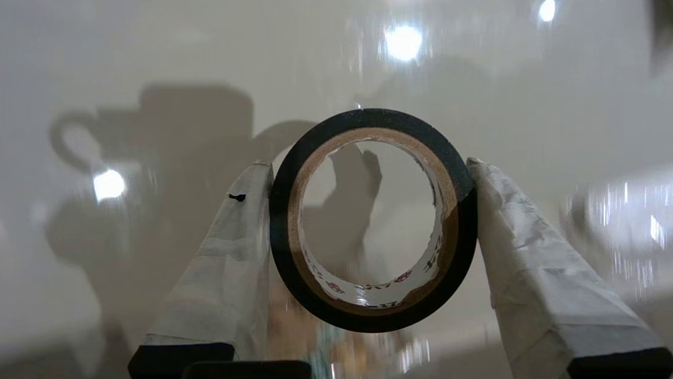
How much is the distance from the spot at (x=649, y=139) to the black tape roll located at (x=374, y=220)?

31.1 cm.

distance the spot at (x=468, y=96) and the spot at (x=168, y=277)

36.9 cm.

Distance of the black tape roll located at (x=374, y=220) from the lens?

43.0 cm.

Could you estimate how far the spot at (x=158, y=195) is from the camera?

39.8 cm.

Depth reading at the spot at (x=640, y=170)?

41.9 cm.

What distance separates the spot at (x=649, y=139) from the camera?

42.2 cm.

